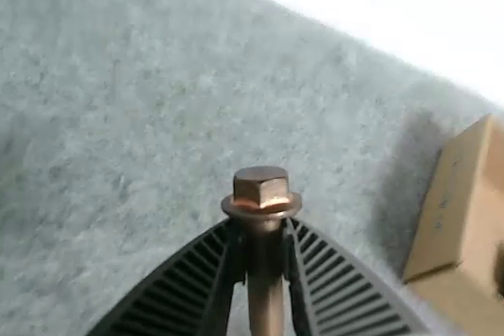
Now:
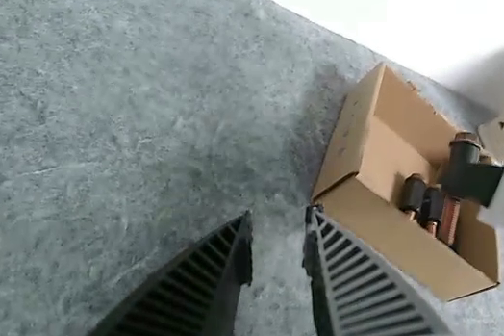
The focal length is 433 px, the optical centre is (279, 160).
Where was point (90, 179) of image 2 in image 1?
hidden
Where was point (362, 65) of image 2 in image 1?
[460, 110]
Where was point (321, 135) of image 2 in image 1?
[413, 197]
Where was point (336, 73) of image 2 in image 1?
[430, 122]
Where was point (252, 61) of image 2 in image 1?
[340, 113]
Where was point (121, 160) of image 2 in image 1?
hidden
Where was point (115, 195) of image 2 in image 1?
hidden
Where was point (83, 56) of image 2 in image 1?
[168, 120]
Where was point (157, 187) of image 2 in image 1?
hidden
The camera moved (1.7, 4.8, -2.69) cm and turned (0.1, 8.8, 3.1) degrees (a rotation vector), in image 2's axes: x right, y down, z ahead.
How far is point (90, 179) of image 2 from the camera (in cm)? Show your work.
Same point in image 1: hidden, so can't triangulate
Depth by eye: about 24.2 cm
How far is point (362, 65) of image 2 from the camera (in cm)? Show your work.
Same point in image 1: (460, 110)
Lens distortion: small
Corrected for the turn = (460, 110) rotated by (-0.1, -8.8, -3.1) degrees = (383, 106)
Disparity in y = 106 - 65 = 41 px
Pixels from centre = 106 - 160 = -54 px
Depth = (focal length * move down - pixels from centre * move ahead) / disparity = (433 * 4.8 - (-54) * (-2.69)) / 41 = (2078.4 - 145.26) / 41 = 1933.14 / 41 = 47.1 cm
